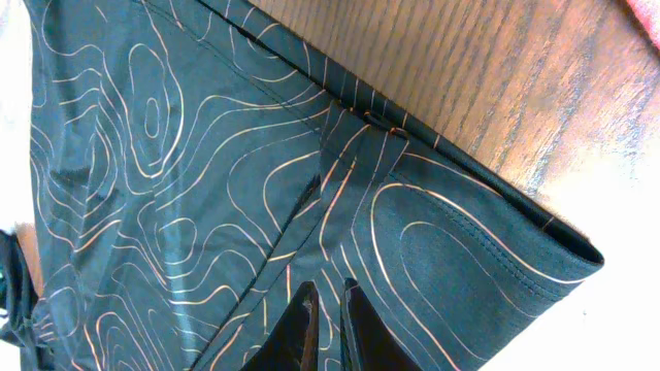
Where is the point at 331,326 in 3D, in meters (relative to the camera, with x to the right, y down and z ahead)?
(0.003, 0.078, 0.183)

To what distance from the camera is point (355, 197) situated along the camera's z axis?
158 mm

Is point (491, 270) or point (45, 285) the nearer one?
point (491, 270)

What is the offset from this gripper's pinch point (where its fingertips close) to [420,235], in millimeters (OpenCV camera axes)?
(41, -12, 51)

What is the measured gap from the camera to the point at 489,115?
123 millimetres

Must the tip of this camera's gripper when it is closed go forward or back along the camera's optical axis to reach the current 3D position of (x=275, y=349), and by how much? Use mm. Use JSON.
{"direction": "back", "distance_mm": 35}

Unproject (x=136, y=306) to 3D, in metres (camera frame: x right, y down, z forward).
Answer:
(-0.164, 0.106, 0.287)

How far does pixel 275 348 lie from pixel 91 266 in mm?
328

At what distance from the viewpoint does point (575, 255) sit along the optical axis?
0.119 m

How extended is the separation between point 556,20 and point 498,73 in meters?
0.022

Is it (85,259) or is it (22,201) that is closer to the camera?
(85,259)

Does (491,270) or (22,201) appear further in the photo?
(22,201)

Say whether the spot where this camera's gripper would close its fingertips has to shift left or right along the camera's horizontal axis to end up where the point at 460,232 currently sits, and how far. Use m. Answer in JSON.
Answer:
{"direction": "right", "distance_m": 0.055}

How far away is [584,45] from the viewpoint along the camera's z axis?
0.106m

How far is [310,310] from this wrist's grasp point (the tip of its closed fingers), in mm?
19

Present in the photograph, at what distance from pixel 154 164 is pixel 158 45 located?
7.8 cm

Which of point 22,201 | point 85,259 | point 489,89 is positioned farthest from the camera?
point 22,201

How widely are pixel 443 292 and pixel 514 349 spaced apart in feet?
0.116

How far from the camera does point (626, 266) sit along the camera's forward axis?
0.370 ft

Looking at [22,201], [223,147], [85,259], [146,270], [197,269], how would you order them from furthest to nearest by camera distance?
[22,201] > [85,259] > [146,270] > [197,269] > [223,147]

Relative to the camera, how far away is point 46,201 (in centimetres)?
32.9

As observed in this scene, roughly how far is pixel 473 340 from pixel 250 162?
141mm

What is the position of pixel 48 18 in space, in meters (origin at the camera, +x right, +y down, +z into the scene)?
(-0.210, -0.125, 0.250)

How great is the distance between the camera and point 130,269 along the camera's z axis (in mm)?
278

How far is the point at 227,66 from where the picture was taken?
0.181 metres

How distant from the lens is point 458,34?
123 millimetres

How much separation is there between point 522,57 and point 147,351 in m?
0.347
